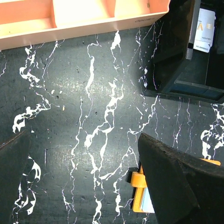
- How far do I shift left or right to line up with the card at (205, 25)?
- Approximately 0.204 m right.
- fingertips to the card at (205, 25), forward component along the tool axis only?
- 0.232 m ahead.
